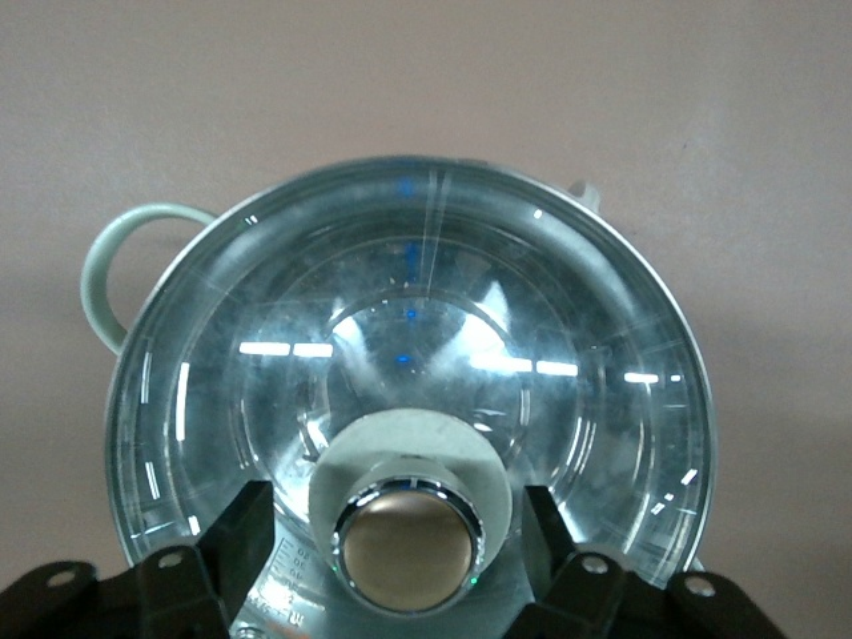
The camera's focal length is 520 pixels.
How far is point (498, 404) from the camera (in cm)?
28.6
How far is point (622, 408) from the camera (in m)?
0.24
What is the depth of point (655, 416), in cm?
22.4
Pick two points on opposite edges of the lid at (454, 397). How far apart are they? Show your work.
Actual size ≈ 23.5 cm
Edge pixels: (111, 397), (708, 397)
Size in pixels = 708 - 111 = 597 px
